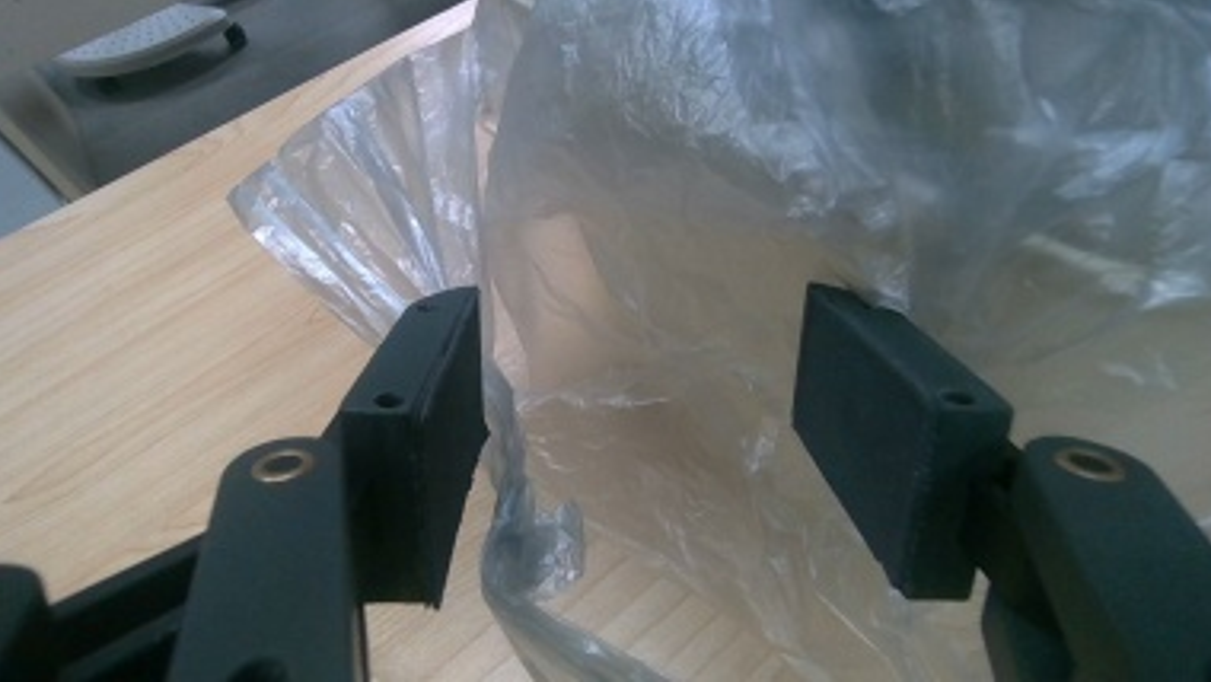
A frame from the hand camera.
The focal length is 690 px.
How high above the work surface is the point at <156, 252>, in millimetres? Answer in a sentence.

It's 0mm up.

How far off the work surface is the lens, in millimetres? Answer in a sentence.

It's 207mm up.

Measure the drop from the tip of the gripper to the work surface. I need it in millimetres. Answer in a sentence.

The drop is 115mm.

